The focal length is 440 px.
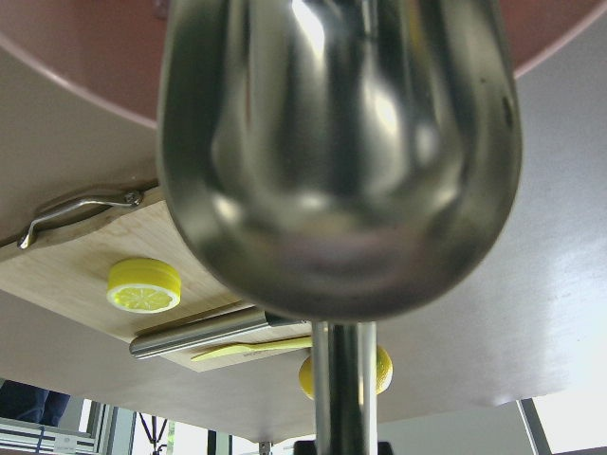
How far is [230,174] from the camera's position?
0.095 meters

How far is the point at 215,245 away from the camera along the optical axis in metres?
0.104

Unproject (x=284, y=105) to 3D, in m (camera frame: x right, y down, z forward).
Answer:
(-0.004, -0.024, 0.088)

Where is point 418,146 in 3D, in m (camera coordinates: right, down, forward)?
(0.024, -0.017, 0.093)

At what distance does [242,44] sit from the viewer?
0.289 feet

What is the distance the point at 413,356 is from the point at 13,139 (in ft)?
1.947

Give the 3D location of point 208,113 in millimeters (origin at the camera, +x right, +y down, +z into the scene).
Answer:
(-21, -24, 94)

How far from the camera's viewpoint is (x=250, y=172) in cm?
9.3

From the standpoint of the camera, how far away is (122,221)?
316 millimetres

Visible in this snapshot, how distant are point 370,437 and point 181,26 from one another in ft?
0.335

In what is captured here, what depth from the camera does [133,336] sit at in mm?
485

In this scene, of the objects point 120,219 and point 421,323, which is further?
point 421,323

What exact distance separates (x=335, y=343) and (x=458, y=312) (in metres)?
0.486

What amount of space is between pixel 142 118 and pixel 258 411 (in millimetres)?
851

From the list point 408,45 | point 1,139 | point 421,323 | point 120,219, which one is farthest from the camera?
point 421,323

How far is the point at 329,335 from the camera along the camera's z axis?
10.6 cm

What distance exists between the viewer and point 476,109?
3.83 inches

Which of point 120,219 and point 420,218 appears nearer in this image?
point 420,218

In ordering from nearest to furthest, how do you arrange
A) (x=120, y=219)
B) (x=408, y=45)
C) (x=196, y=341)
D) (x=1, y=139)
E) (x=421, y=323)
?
(x=408, y=45), (x=1, y=139), (x=120, y=219), (x=196, y=341), (x=421, y=323)

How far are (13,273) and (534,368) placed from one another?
80.9 centimetres

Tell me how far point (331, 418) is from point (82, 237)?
0.286 m

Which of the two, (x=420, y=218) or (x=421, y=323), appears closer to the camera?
(x=420, y=218)

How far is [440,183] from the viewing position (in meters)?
0.096
